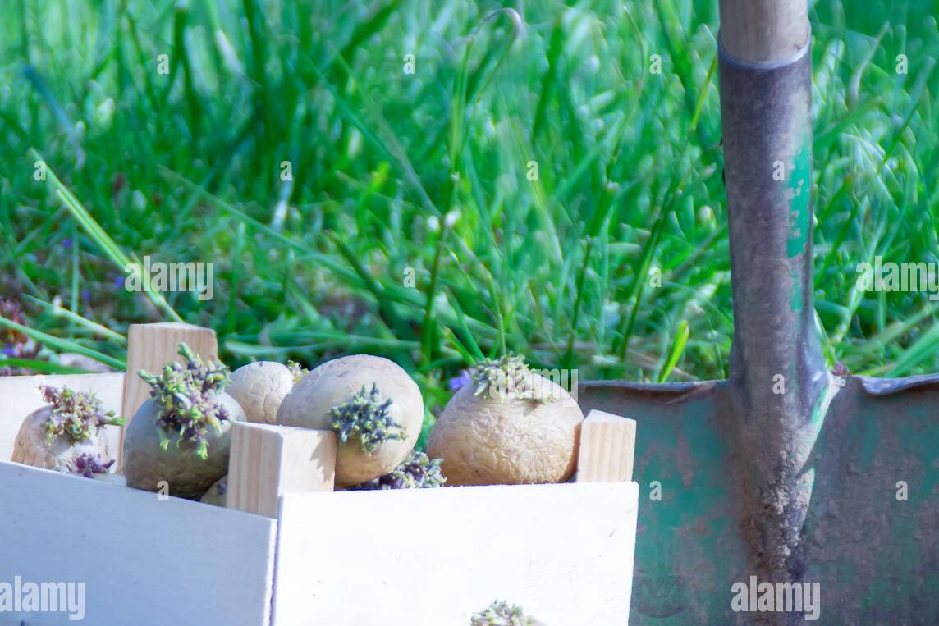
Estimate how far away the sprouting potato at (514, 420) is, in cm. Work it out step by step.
Edge pixels: (429, 432), (579, 432)
Physical span ≈ 6.5 cm
Span in the image = 579 - 429 = 150 px
Focal length ≈ 4180 px
Depth = focal length * physical span / span in the image = 4180 * 6.5 / 150 = 181.1 cm
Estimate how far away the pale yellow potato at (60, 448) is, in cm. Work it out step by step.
Edge pixels: (14, 438), (113, 457)
Physical span ≈ 4.5 cm
Span in the image = sqrt((113 - 14)^2 + (457 - 438)^2) = 101 px
Depth = focal length * physical span / span in the image = 4180 * 4.5 / 101 = 186.2 cm
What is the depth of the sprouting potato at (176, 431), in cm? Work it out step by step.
Edge pixels: (186, 344), (149, 491)
Physical span ≈ 6.5 cm
Span in the image = sqrt((186 - 149)^2 + (491 - 344)^2) = 152 px
Depth = focal length * physical span / span in the image = 4180 * 6.5 / 152 = 178.8 cm
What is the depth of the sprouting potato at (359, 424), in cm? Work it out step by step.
Edge pixels: (307, 371), (396, 468)
Physical span ≈ 5.6 cm
Span in the image = sqrt((396 - 307)^2 + (468 - 371)^2) = 132 px
Depth = focal length * physical span / span in the image = 4180 * 5.6 / 132 = 177.3 cm
